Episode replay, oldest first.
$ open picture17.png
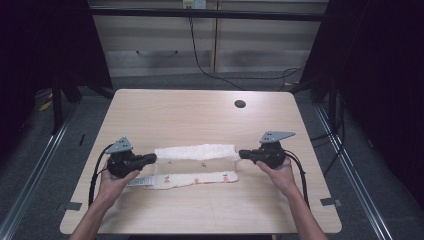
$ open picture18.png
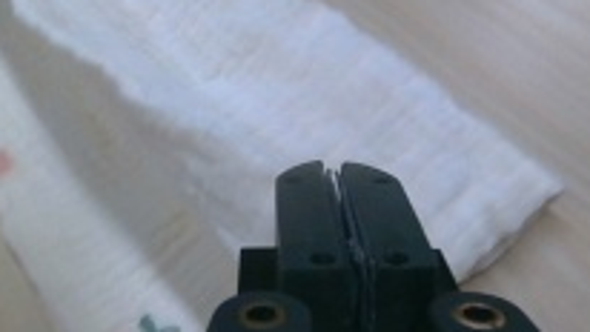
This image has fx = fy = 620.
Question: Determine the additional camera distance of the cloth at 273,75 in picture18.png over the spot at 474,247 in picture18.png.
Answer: By about 5.6 centimeters.

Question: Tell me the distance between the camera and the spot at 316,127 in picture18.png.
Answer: The depth is 21.0 centimeters.

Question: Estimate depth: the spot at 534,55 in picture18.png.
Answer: I'd say 23.0 centimeters.

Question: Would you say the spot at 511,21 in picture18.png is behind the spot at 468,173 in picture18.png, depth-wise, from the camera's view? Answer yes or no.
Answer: yes

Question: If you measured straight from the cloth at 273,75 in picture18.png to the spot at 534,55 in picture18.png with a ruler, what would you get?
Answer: Best guess: 9.5 centimeters.

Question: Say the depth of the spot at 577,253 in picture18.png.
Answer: Depth: 17.6 centimeters.

